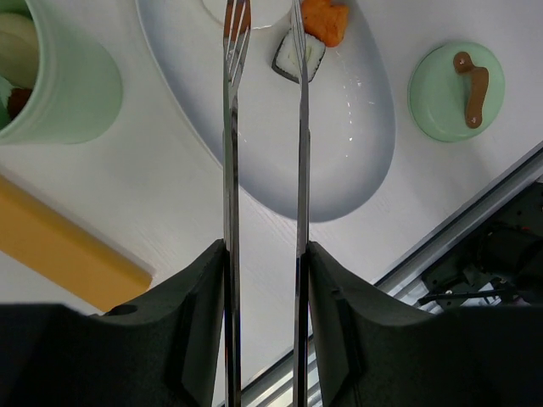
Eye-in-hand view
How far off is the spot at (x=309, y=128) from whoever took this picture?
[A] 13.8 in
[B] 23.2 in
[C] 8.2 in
A

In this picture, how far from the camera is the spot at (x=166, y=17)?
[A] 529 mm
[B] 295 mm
B

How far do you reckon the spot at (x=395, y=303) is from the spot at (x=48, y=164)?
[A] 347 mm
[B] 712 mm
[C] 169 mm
A

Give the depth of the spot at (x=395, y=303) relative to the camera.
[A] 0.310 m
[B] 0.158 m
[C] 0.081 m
C

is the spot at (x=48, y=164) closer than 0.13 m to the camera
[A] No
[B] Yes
A

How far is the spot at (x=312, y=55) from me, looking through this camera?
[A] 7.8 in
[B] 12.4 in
B

